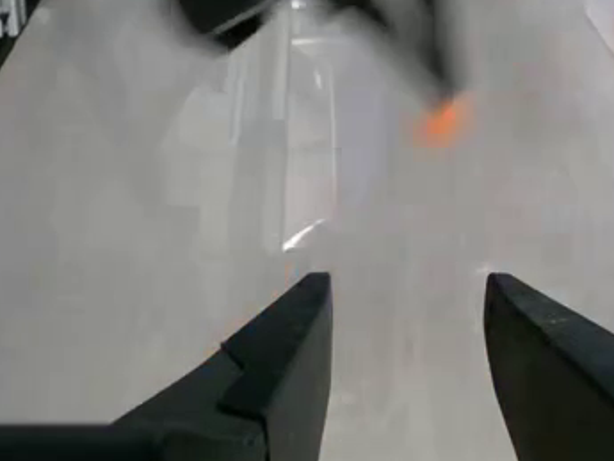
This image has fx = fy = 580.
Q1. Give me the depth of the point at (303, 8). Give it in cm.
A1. 49.5cm.

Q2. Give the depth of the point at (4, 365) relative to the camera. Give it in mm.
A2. 302mm.

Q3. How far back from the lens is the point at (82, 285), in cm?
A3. 32.8cm.

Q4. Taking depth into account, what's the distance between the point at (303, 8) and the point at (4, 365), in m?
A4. 0.354m.

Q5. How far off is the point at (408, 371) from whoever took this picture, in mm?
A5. 276mm.

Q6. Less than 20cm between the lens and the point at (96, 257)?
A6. No.

